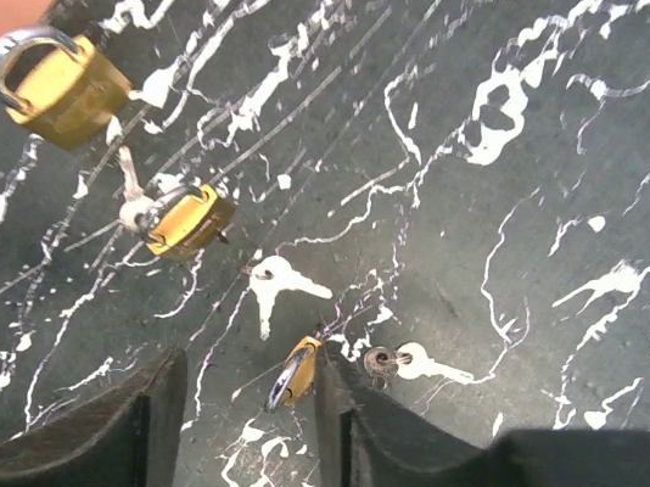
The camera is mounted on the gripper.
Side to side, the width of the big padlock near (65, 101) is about 47 mm.
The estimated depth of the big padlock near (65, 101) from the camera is 230 mm.
